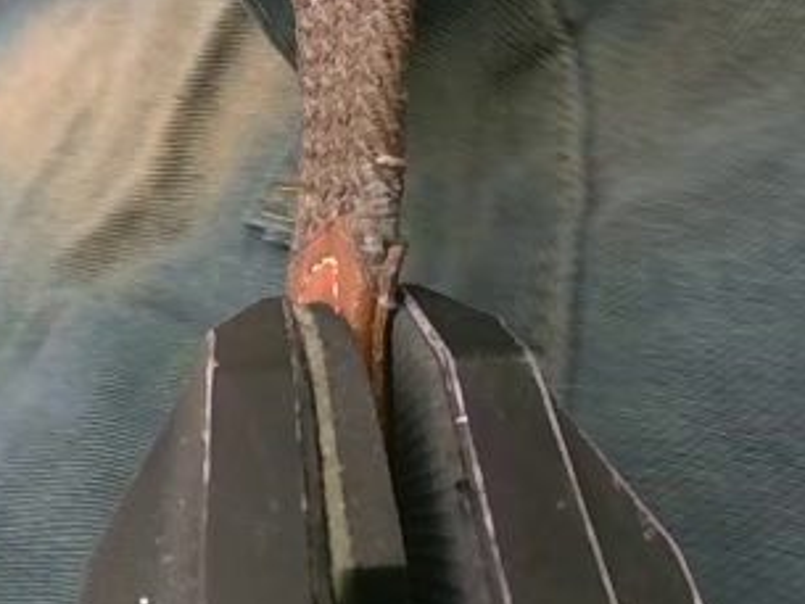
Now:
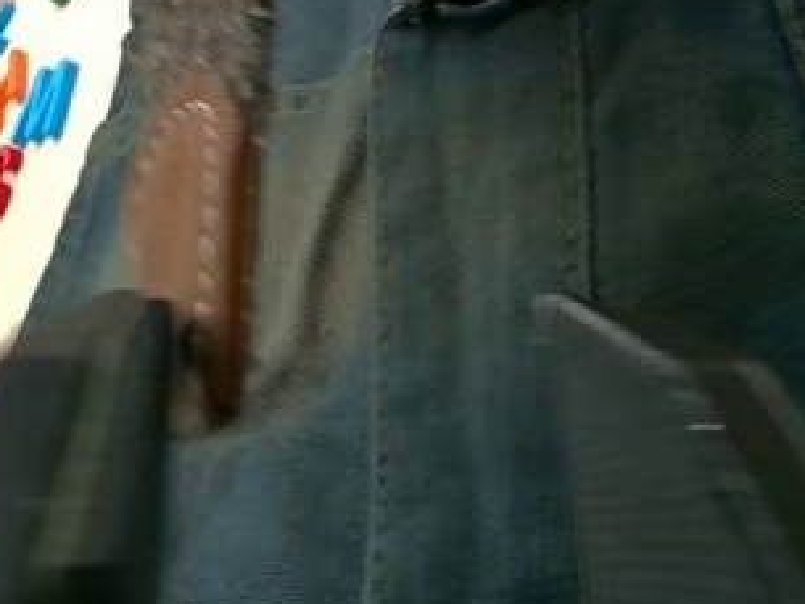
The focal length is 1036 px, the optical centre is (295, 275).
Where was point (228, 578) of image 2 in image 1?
[12, 455]
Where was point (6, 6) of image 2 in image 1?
out of view
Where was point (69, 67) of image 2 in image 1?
out of view
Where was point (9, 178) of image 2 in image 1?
out of view
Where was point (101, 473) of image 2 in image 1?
on the gripper
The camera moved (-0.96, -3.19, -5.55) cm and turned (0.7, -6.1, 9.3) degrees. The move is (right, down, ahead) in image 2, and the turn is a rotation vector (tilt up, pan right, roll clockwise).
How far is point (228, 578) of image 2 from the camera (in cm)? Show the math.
Same point in image 1: (12, 455)
Lens distortion: small
With the camera's turn undone = (12, 455) rotated by (-0.7, 6.1, -9.3) degrees = (159, 498)
Parallax in y = 498 - 578 = -80 px
Pixels from centre = 498 - 275 = 223 px
Depth = (focal length * move down - pixels from centre * move ahead) / parallax = (1036 * (-3.19) - 223 * (-5.55)) / (-80) = (-3304.84 - (-1237.65)) / (-80) = -2067.19 / (-80) = 25.8 cm
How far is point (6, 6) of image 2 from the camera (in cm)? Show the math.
Same point in image 1: out of view, so can't triangulate
Depth by eye ~ 64.1 cm
